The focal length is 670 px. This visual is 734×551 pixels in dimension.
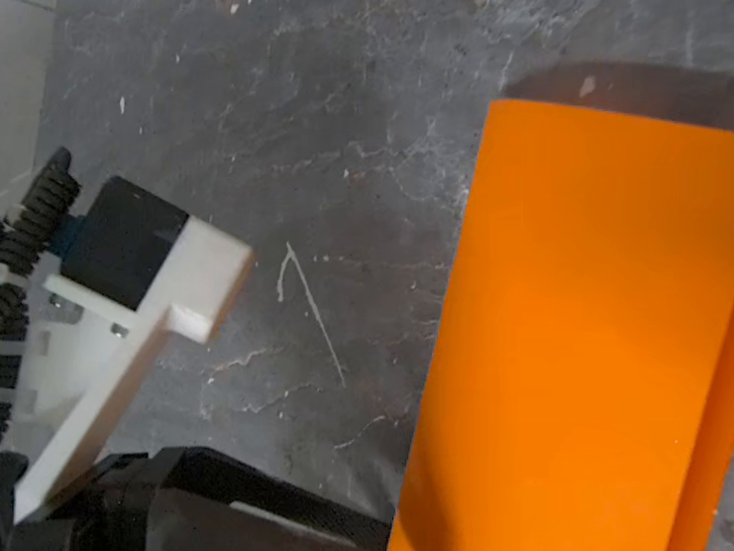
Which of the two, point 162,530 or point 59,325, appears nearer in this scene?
point 162,530

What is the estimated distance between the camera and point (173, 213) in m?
0.201

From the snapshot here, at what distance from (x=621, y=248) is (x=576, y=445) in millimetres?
51

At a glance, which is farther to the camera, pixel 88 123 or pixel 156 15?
pixel 88 123

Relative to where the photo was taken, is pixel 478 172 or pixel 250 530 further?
pixel 478 172

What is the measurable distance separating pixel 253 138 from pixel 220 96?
0.039 m

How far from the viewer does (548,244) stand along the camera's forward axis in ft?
0.596

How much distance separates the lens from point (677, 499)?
15.5 cm

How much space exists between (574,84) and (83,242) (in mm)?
149

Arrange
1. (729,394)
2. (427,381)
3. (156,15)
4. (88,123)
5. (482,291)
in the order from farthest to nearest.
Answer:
1. (88,123)
2. (156,15)
3. (427,381)
4. (482,291)
5. (729,394)

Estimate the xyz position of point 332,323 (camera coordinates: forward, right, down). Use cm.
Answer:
(28.0, -1.3, 1.8)

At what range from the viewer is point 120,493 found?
0.644 ft

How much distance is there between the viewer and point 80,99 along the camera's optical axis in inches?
19.32

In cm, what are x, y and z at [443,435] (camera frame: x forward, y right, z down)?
(20.9, 2.5, 4.7)

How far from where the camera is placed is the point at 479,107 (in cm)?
22.6

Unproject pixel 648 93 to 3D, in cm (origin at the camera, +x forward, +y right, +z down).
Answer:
(18.1, 8.1, -4.9)

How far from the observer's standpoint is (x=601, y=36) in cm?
19.2

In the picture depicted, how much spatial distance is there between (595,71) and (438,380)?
0.102 m

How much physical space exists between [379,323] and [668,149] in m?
0.131

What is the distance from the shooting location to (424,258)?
9.58 inches

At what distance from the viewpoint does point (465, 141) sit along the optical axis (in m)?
0.231

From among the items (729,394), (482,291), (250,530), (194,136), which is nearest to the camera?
(729,394)

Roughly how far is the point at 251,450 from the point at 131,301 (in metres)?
0.140
